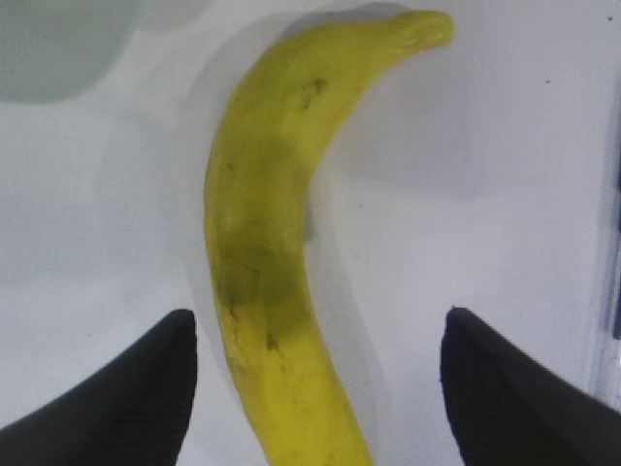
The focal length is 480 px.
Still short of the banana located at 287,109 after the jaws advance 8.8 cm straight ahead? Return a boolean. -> False
